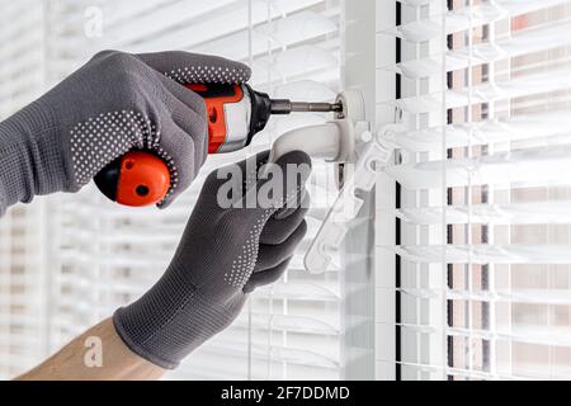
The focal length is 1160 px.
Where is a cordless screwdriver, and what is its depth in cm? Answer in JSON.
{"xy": [223, 137], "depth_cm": 96.5}
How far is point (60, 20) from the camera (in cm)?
143.3
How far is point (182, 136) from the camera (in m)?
0.922
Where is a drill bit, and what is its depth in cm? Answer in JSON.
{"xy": [303, 107], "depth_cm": 99.8}
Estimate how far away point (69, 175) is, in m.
0.904
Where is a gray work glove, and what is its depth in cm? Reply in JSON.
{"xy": [220, 263], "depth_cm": 98.6}
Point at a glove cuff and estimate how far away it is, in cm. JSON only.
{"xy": [136, 345], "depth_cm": 105.1}
